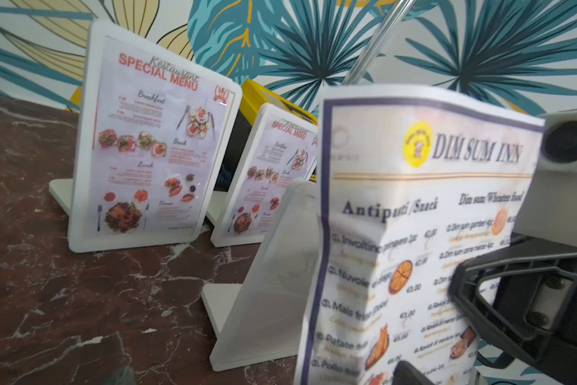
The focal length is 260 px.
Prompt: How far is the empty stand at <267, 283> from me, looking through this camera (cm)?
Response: Approximately 26.2 cm.

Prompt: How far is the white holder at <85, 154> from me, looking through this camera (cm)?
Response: Approximately 25.2 cm.

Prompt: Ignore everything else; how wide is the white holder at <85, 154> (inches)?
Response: I'd put it at 6.4 in.

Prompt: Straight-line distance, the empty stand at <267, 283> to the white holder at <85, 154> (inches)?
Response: ~8.4 in

